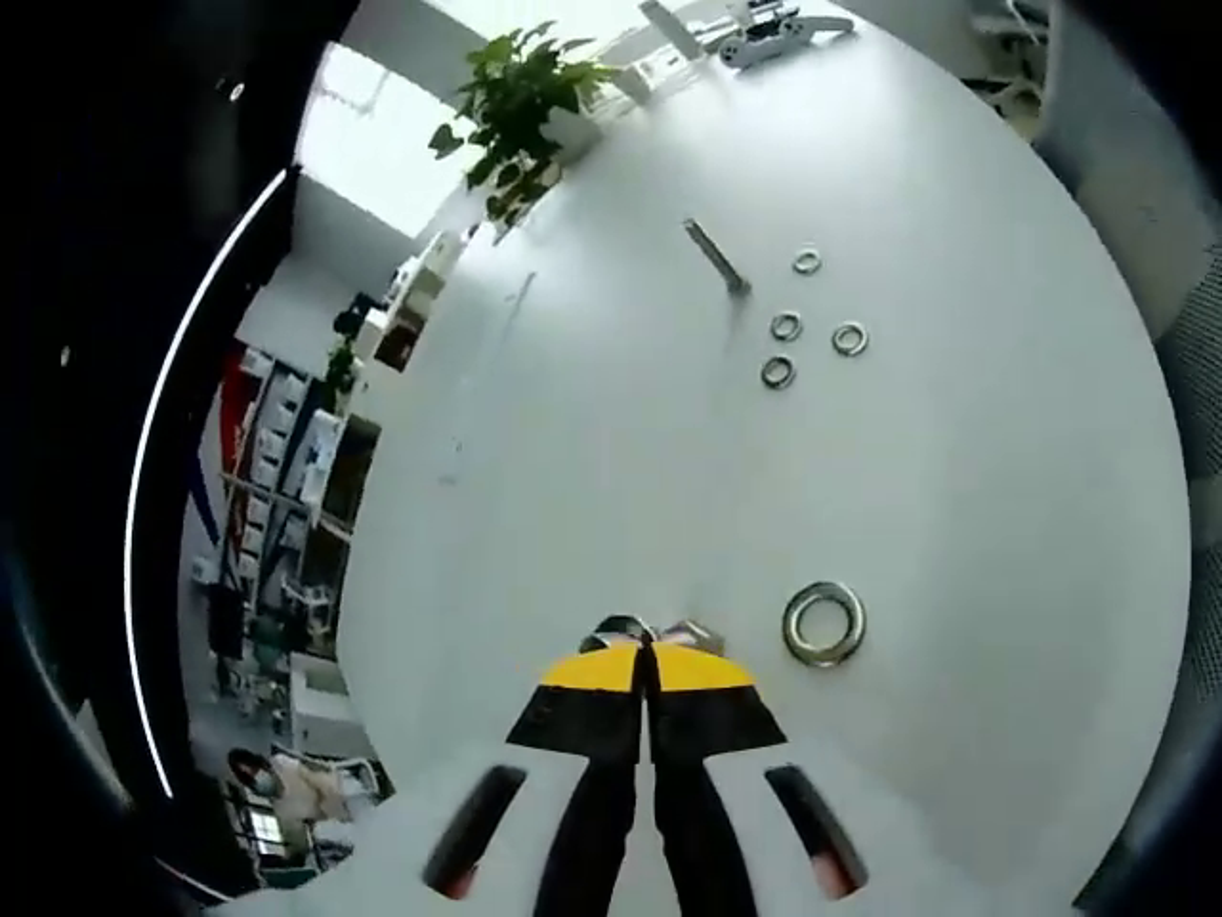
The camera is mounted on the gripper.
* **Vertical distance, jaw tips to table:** 7.4 cm
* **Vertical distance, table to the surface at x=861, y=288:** 0.0 cm
